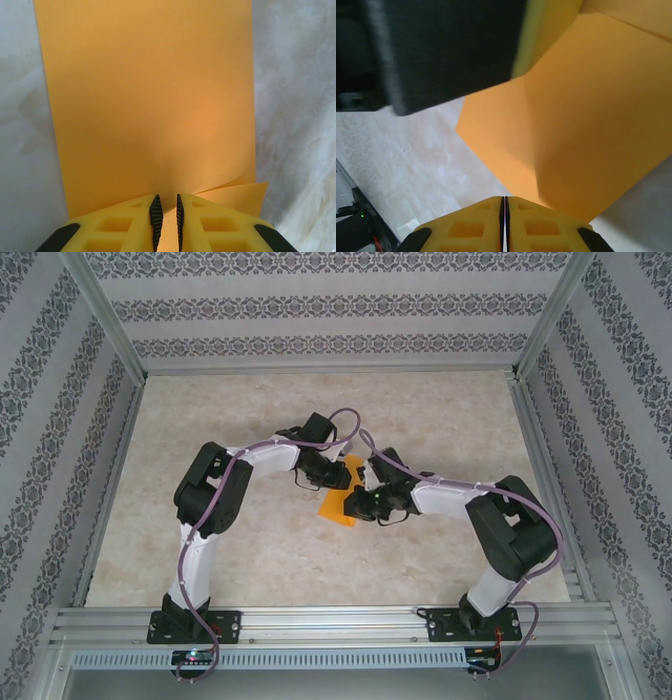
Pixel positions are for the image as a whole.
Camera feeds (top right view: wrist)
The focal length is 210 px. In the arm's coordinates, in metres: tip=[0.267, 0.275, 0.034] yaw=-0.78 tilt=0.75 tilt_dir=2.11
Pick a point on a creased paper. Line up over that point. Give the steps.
Creased paper: pixel (572, 121)
Going straight down, the gripper lands at: (536, 184)
Offset right in the picture ≈ 0.016 m
Offset up in the picture ≈ 0.037 m
Picture right, in the arm's axes = (cos(yaw), sin(yaw)) = (cos(-0.78), sin(-0.78)) = (0.711, -0.703)
Picture up, in the arm's axes = (-sin(yaw), cos(yaw)) = (0.703, 0.711)
Move = offset right * picture right + offset up * picture up = 0.016 * (0.711, -0.703) + 0.037 * (0.703, 0.711) = (0.037, 0.015) m
New position = tip + move = (0.267, 0.275) + (0.037, 0.015) = (0.304, 0.290) m
Distance to move = sqrt(0.037^2 + 0.015^2) = 0.040 m
Already lined up (within 0.02 m)? 0.040 >= 0.02, so no
